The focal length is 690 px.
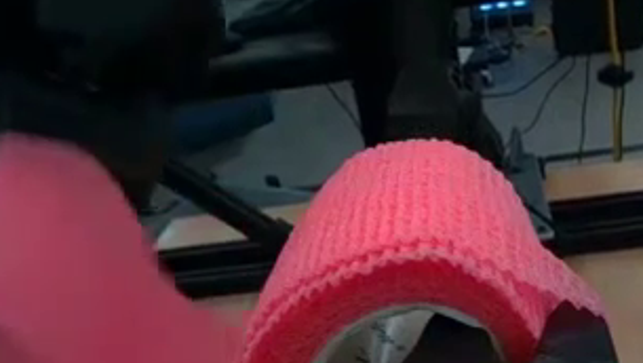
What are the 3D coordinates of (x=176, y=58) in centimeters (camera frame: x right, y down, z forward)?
(-4.4, -3.8, 21.9)

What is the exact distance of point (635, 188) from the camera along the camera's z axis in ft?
2.148

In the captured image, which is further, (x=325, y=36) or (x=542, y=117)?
(x=542, y=117)

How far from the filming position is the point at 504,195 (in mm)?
117

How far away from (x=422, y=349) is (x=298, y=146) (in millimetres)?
3101

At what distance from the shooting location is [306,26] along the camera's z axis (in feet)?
3.376

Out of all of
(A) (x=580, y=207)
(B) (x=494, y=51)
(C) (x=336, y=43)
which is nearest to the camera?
(A) (x=580, y=207)

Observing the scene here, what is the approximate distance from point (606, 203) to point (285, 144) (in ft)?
8.710

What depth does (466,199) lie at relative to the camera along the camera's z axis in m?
0.107

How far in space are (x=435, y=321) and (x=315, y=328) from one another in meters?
0.017

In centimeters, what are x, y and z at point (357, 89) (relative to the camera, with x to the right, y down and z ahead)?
(5.4, -13.1, 98.2)

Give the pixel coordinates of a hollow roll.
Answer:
(401,273)

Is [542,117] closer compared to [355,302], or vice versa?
[355,302]

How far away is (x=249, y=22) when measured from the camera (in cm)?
108.7

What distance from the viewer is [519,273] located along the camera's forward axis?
9.1cm

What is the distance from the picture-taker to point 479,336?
0.084 meters

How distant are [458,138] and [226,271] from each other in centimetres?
26.8

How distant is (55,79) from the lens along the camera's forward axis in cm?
21.0
